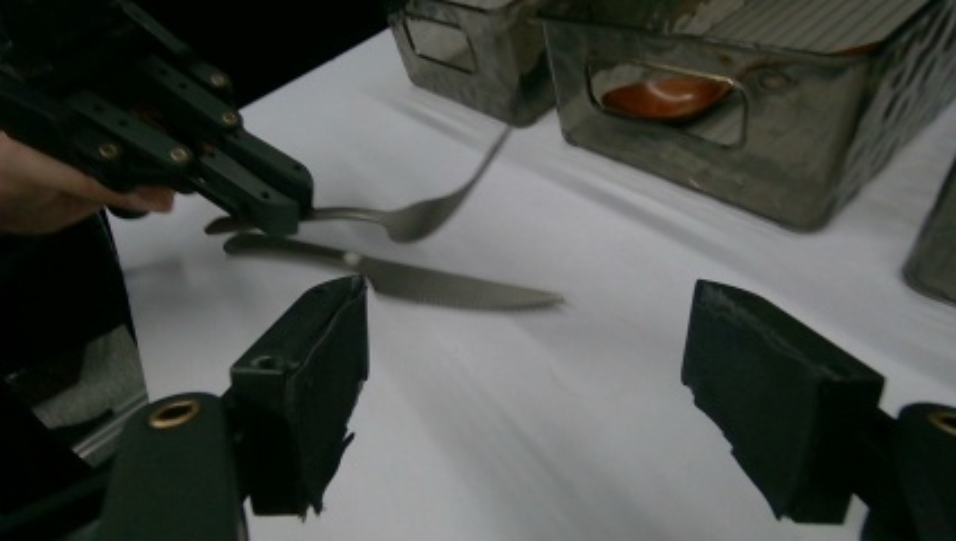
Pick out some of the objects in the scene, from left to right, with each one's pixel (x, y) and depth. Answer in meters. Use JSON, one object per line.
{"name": "silver knife", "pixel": [388, 278], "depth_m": 0.255}
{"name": "gray transparent plastic bin", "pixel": [488, 57], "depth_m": 0.298}
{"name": "brown wooden spoon", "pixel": [679, 98], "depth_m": 0.263}
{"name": "gray transparent plastic bin", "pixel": [824, 93], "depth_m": 0.160}
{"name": "gray transparent plastic bin", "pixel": [930, 267], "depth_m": 0.165}

